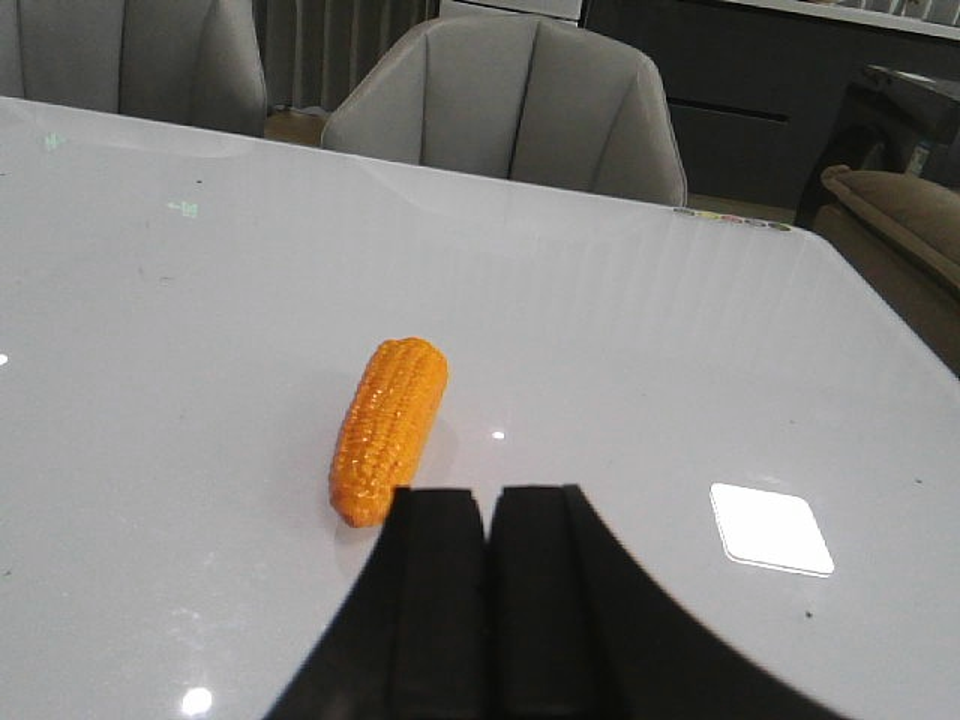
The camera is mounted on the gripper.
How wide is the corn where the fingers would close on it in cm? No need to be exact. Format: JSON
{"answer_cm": 4}
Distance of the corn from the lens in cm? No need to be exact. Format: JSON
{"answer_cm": 36}
